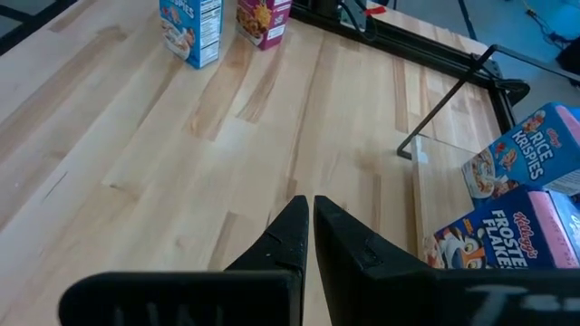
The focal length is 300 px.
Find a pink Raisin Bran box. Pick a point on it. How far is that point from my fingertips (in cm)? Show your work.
Where the fingertips would meet: pixel (316, 211), depth ≈ 10.9 cm
Pink Raisin Bran box: pixel (266, 17), depth ≈ 43.1 cm
Ahead = object depth − fingertip depth = 43.1 − 10.9 = 32.2 cm
Right of the fingertips ≈ -4.1 cm
Down from the fingertips ≈ -23.0 cm
Distance = √(ahead² + right² + down²) = √(32.2² + (-4.1)² + (-23.0)²) = 39.8 cm
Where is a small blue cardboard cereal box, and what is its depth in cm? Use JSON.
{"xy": [532, 158], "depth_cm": 28.5}
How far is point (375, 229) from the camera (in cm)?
34.6
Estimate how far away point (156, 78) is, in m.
0.390
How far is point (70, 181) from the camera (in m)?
0.289
